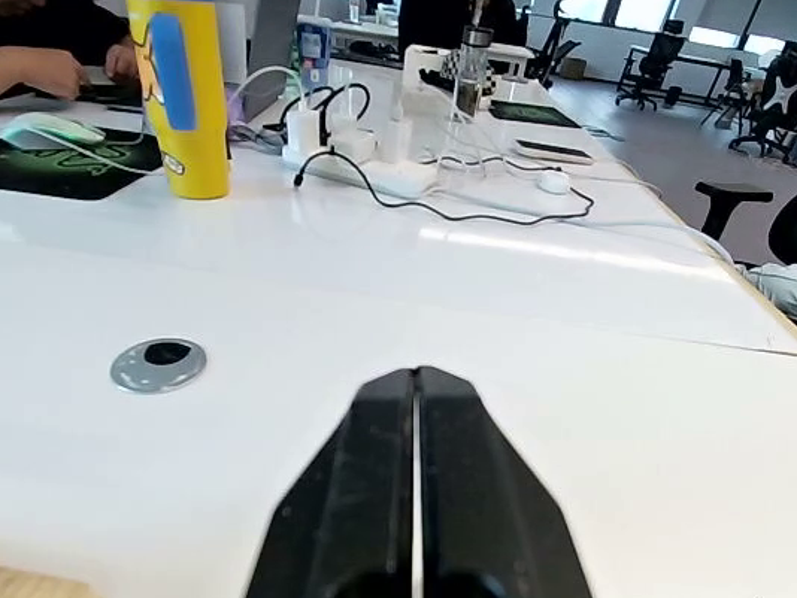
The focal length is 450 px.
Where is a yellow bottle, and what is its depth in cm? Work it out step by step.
Pixel: (173, 24)
Opposite edges: (144, 95), (222, 87)
Size in the image = √((222 - 144)² + (95 - 87)²) = 78 px
Real size ≈ 8.1 cm
Depth = focal length × real size / size in the image = 450 × 8.1 / 78 = 46.7 cm
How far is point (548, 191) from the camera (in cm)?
67.4
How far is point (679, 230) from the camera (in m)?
0.61
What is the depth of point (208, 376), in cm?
30.0
